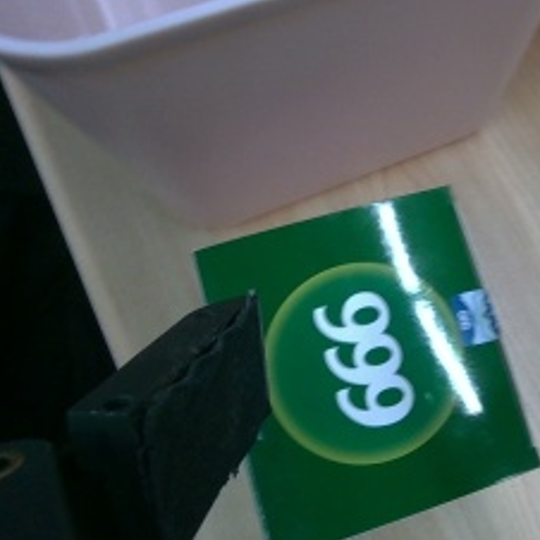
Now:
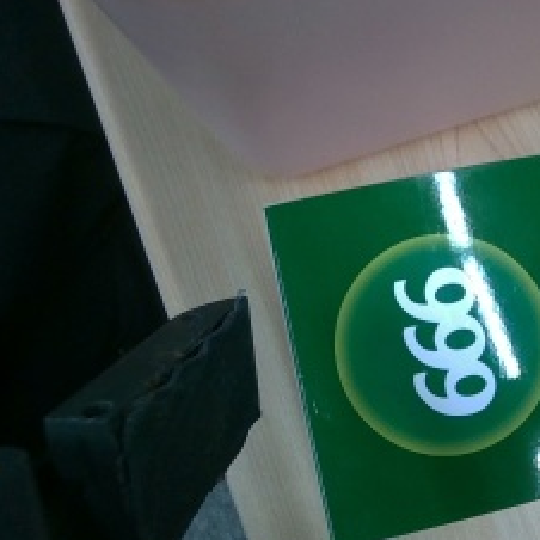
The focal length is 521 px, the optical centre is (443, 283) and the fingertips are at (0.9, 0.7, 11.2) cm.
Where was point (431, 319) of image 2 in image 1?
[350, 339]
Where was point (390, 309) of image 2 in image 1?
[311, 334]
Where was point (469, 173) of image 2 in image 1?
[377, 207]
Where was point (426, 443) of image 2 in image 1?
[352, 453]
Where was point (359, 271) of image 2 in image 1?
[282, 302]
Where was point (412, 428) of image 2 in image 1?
[338, 441]
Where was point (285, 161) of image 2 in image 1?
[221, 210]
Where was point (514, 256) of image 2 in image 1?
[424, 278]
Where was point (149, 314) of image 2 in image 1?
[99, 361]
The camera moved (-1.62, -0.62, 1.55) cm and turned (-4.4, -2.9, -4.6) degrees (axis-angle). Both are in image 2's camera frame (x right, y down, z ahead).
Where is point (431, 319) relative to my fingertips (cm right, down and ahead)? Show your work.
In image 1: (350, 339)
Lens distortion: small
With the camera's turn undone = (350, 339) rotated by (4.4, 2.9, 4.6) degrees = (375, 292)
Parallax in x = 375 − 431 = -56 px
Pixels from centre = 375 − 443 = -68 px
Depth = (focal length × move right − pixels from centre × move ahead) ÷ parallax = (521 × (-1.62) − (-68) × 1.55) ÷ (-56) = (-844.02 − (-105.4)) ÷ (-56) = -738.62 ÷ (-56) = 13.2 cm
Right of the camera = (x − centre x) × depth ÷ focal length = (431 − 443) × 13.2 ÷ 521 = -0.3 cm
Down from the camera = (y − centre y) × depth ÷ focal length = (319 − 283) × 13.2 ÷ 521 = 0.9 cm
From the fingertips = (right, down, depth) − fingertips = (-0.3, 0.9, 13.2) − (0.9, 0.7, 11.2) = (-1.2, 0.2, 2.0) cm
Between the fingers? no
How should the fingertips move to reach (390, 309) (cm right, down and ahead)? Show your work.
In image 1: (311, 334)
Lens distortion: small
With the camera's turn undone = (311, 334) rotated by (4.4, 2.9, 4.6) degrees = (337, 284)
Parallax in x = 337 − 390 = -53 px
Pixels from centre = 337 − 443 = -106 px
Depth = (focal length × move right − pixels from centre × move ahead) ÷ parallax = (521 × (-1.62) − (-106) × 1.55) ÷ (-53) = (-844.02 − (-164.3)) ÷ (-53) = -679.72 ÷ (-53) = 12.8 cm
Right of the camera = (x − centre x) × depth ÷ focal length = (390 − 443) × 12.8 ÷ 521 = -1.3 cm
Down from the camera = (y − centre y) × depth ÷ focal length = (309 − 283) × 12.8 ÷ 521 = 0.6 cm
From the fingertips = (right, down, depth) − fingertips = (-1.3, 0.6, 12.8) − (0.9, 0.7, 11.2) = (-2.2, -0.1, 1.6) cm
Between the fingers? no
